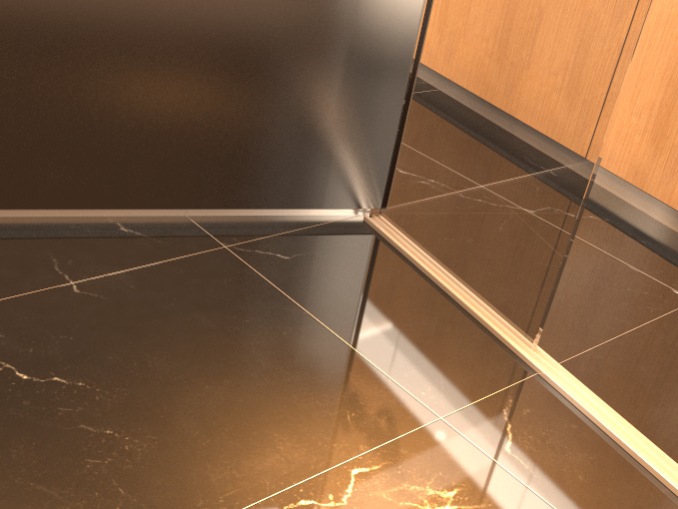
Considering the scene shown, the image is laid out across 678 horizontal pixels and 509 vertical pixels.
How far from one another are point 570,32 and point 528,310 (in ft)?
2.63

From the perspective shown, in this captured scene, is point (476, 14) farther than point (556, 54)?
Yes

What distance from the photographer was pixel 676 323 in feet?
9.87

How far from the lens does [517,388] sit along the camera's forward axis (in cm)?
251

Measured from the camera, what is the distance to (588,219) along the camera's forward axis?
12.0ft

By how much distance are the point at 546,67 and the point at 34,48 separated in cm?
147

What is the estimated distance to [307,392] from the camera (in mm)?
2322

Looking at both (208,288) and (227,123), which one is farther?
(227,123)

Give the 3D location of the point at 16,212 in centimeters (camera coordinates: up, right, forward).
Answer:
(14, -106, 287)

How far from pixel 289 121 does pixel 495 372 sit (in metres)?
1.09

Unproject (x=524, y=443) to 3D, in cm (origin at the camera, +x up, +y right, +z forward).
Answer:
(-49, 48, 229)

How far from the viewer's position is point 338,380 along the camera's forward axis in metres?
2.39

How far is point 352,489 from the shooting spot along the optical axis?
2.03 meters

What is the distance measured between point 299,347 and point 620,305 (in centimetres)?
121

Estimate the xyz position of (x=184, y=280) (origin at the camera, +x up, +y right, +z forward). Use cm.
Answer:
(-8, -48, 271)

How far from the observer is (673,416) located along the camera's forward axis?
8.27 feet

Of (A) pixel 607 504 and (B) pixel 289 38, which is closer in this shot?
(A) pixel 607 504

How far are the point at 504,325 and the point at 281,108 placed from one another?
39.9 inches

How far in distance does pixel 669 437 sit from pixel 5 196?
210cm

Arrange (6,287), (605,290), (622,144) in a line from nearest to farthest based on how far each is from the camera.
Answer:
(6,287) < (605,290) < (622,144)

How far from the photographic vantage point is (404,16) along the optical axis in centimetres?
293

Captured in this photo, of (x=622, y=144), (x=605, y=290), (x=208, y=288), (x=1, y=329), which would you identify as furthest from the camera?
(x=622, y=144)

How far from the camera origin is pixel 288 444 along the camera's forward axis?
2.13 metres
